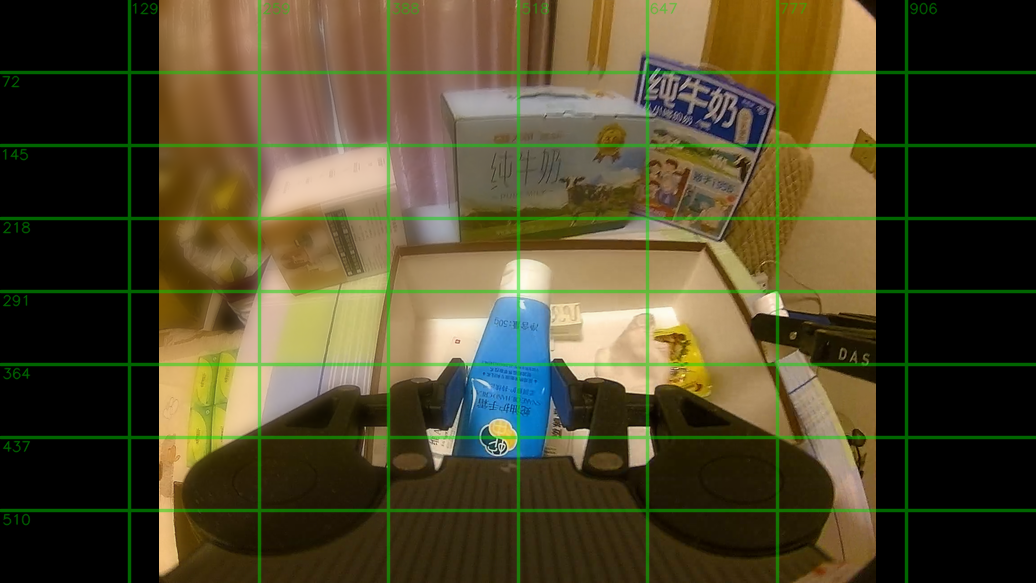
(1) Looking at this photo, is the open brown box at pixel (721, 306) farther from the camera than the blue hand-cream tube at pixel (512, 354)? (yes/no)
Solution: Yes
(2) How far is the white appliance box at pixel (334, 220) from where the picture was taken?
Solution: Looking through the camera, the white appliance box at pixel (334, 220) is about 35.1 cm away.
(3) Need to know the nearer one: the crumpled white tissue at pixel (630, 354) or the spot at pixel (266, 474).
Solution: Looking at the crumpled white tissue at pixel (630, 354) and the spot at pixel (266, 474), what sits nearer the lens is the spot at pixel (266, 474).
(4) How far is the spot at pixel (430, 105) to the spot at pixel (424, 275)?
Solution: The distance from the spot at pixel (430, 105) to the spot at pixel (424, 275) is 111.0 cm.
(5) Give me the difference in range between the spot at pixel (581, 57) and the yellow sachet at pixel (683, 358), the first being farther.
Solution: Behind the yellow sachet at pixel (683, 358), at a greater camera distance, sits the spot at pixel (581, 57), by 49.5 cm.
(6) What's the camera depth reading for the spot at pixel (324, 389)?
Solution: Looking through the camera, the spot at pixel (324, 389) is about 32.1 cm away.
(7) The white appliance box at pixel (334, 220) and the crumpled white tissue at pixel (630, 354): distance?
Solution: The distance of the white appliance box at pixel (334, 220) from the crumpled white tissue at pixel (630, 354) is about 35.9 cm.
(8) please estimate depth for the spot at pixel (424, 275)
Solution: From where the picture was taken, the spot at pixel (424, 275) is about 33.8 cm away.
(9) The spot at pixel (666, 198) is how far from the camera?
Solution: From the look of it, the spot at pixel (666, 198) is 51.8 cm from the camera.
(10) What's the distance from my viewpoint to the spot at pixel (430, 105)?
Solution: The z-distance from the camera to the spot at pixel (430, 105) is 116.8 cm.
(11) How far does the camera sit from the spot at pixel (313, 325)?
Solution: The distance from the camera to the spot at pixel (313, 325) comes out to 37.6 cm.
